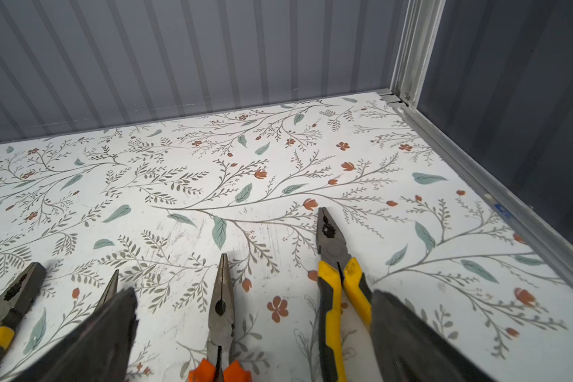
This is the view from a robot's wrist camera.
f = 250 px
Q: In the gripper's own coordinates, how far up or down is the orange pliers at (220, 329) from its approach axis? (Unit: cm)
A: 8.2 cm down.
Q: Is the target, the yellow-handled pliers at (341, 273), left or right of where the fingers are?
A: Right.
Q: Relative to the gripper, how far over to the left or right is the orange pliers at (220, 329)? (Unit: cm)
A: 2.5 cm left.
Q: if the hand moves 2 cm straight ahead, does it still fall short of the orange pliers at (220, 329)
A: Yes.
Q: How far in front of the end effector tip, along its axis, is the yellow-handled pliers at (341, 273)? (Unit: cm)
A: About 7.4 cm.
